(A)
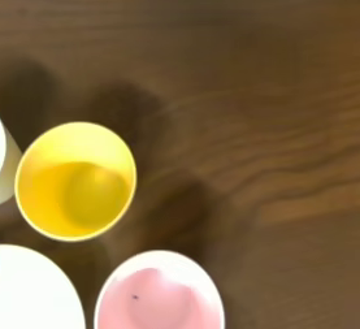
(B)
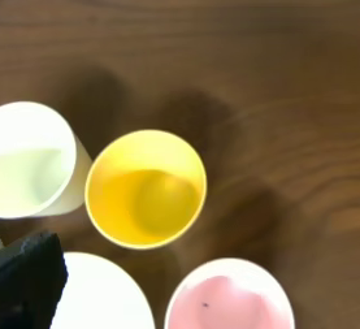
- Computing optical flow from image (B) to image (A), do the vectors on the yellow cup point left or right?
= left
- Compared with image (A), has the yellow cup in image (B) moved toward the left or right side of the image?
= right
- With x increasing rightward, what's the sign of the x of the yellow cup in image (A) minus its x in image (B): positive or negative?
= negative
